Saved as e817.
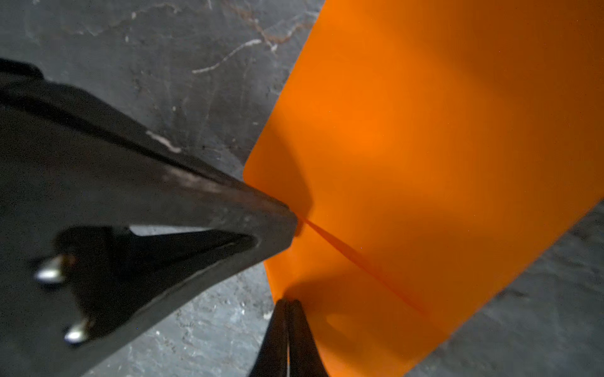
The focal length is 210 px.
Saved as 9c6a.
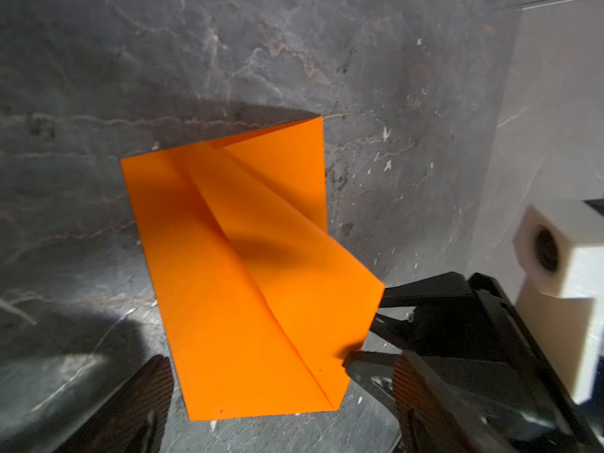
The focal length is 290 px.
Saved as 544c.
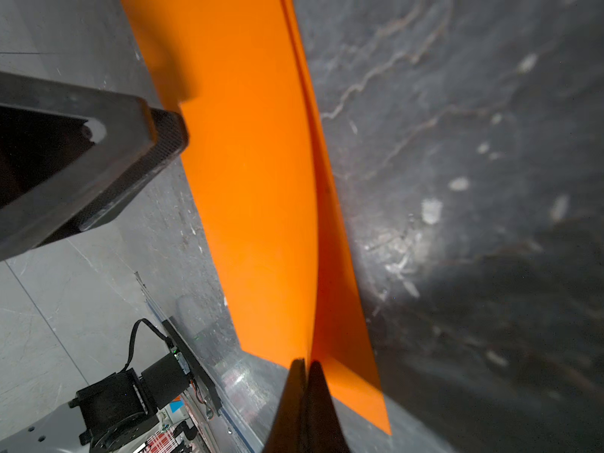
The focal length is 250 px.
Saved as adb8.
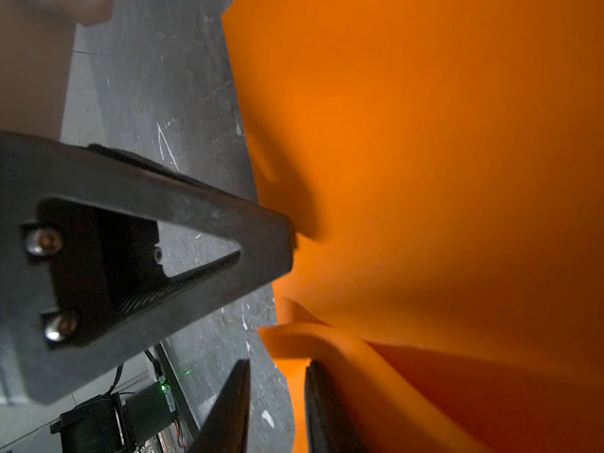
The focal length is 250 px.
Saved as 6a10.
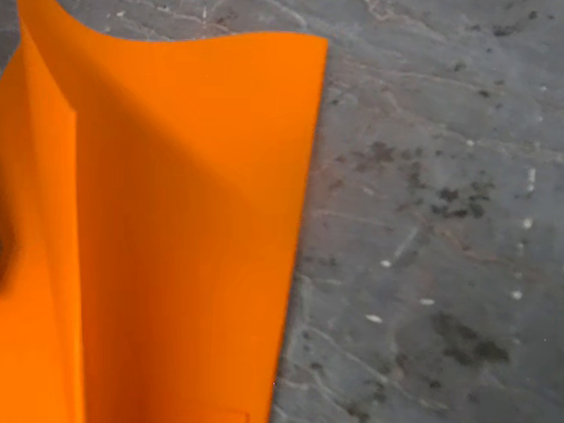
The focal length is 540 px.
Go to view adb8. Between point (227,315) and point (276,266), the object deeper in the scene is point (227,315).
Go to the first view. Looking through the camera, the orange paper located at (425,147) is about 2.8 inches away.
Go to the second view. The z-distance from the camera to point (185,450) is 4.8 inches.
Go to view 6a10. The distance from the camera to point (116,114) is 5.8 inches.
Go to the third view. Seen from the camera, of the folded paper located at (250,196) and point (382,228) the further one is the folded paper located at (250,196).
